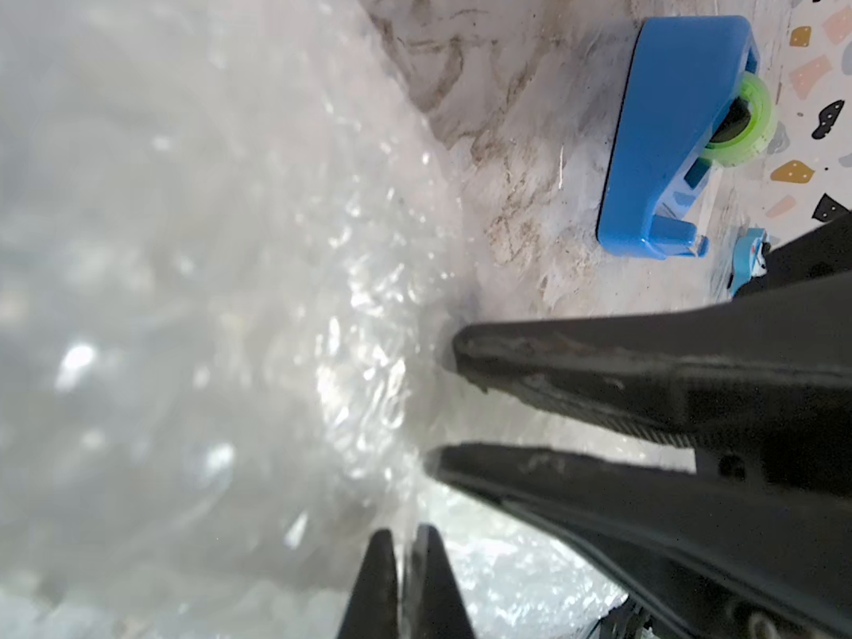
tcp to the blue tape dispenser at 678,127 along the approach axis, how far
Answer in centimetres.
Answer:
20.4 centimetres.
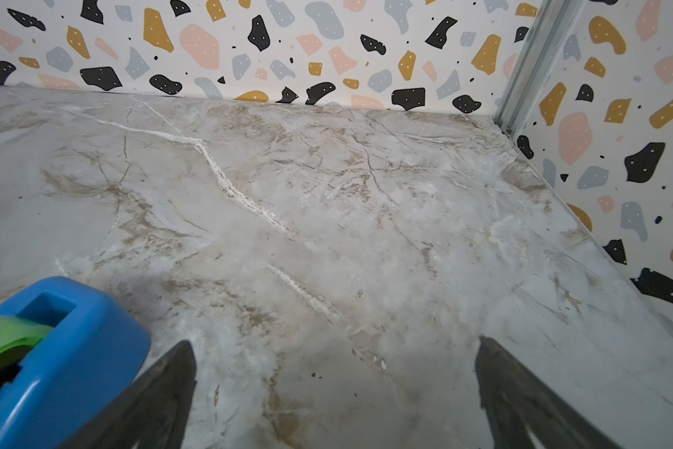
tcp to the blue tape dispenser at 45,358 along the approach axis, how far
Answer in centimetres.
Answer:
1.5 centimetres.
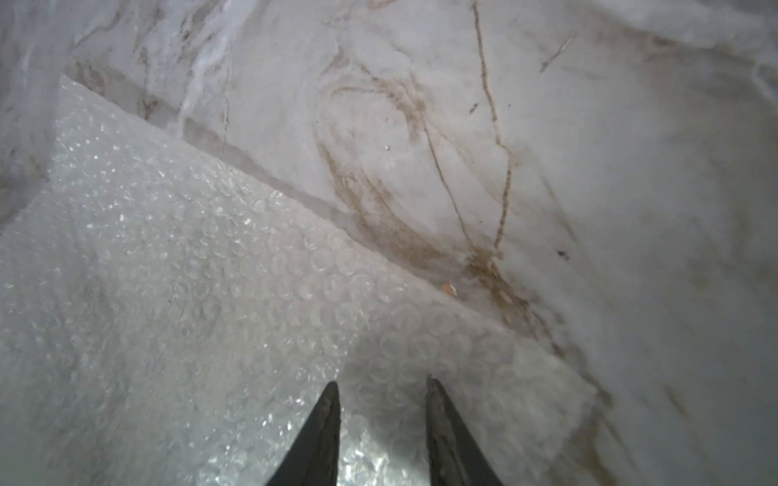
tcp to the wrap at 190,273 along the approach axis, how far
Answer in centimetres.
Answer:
5.7 centimetres.
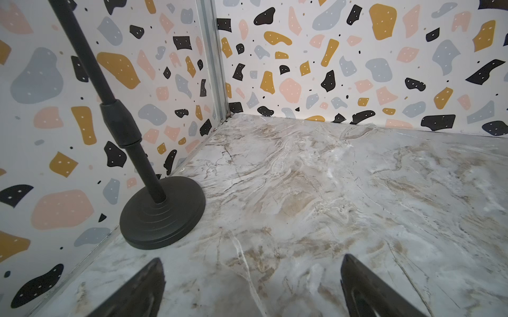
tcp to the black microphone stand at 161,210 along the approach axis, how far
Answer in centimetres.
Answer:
13.4 centimetres.
